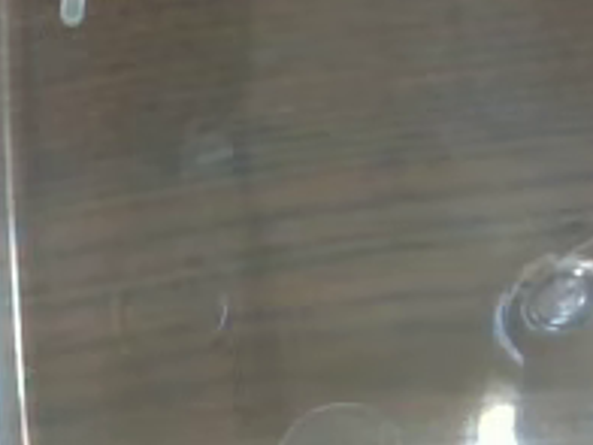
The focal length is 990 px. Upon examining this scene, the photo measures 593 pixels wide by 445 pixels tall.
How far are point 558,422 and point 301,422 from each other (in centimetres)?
4.3

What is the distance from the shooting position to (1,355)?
0.154 meters

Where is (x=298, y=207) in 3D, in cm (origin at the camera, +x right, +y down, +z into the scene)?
(0.0, -0.2, 15.5)

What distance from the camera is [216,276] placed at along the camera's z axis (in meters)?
0.156

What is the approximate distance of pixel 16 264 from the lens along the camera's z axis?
0.486ft

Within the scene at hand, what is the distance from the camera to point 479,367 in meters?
0.172

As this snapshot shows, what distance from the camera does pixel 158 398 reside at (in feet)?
0.534

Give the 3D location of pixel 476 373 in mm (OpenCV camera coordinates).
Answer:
(28, 25, 173)

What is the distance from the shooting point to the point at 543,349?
173 mm

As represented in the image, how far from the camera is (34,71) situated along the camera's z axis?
0.138 metres

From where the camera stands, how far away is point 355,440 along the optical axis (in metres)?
0.173

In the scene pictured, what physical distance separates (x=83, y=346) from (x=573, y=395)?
82 mm

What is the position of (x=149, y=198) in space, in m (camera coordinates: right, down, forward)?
(-0.022, -0.004, 0.149)

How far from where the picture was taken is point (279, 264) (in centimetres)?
15.8

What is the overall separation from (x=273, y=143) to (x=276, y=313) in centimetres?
2.8
